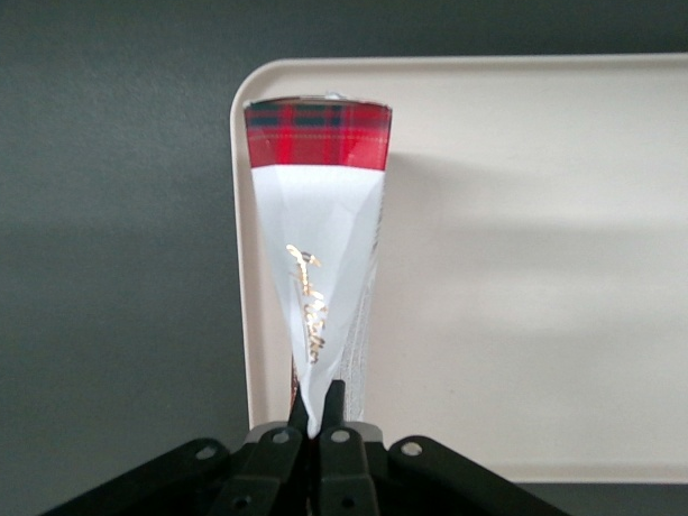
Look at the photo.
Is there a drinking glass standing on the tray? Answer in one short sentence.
No, there is no drinking glass on the tray.
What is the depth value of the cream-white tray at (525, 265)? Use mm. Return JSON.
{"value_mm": 266}
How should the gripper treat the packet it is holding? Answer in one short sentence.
Hold it gently but firmly so the thin wrapper doesn't tear or slip.
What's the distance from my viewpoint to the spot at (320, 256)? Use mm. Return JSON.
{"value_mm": 132}
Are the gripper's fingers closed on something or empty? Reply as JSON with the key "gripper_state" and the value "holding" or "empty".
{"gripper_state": "holding"}
